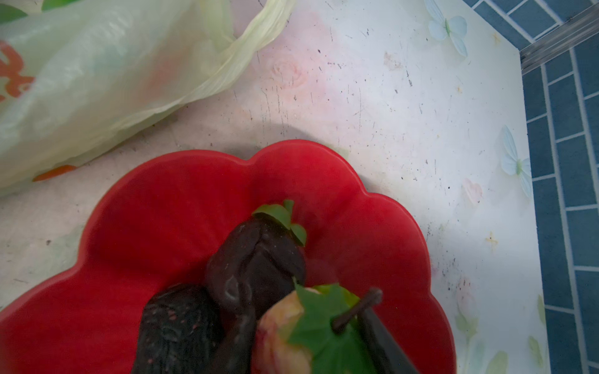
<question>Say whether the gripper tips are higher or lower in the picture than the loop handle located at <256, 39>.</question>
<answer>Lower</answer>
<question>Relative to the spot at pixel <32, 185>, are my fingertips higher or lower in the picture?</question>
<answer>Lower</answer>
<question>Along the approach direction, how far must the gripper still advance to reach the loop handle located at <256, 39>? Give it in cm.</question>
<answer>10 cm</answer>
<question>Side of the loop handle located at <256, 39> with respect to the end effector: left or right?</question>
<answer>Left</answer>
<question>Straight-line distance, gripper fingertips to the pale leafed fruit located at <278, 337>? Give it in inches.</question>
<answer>1 in</answer>
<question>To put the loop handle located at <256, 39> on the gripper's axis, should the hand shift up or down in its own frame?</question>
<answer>Up</answer>
